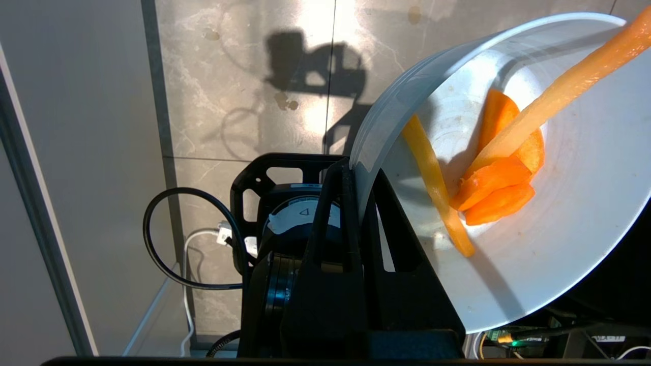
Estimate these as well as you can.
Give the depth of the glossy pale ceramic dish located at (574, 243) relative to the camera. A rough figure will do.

approximately 19 cm

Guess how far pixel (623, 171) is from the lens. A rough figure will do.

approximately 17 cm

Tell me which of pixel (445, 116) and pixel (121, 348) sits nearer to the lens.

pixel (445, 116)

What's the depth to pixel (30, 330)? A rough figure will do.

approximately 37 cm

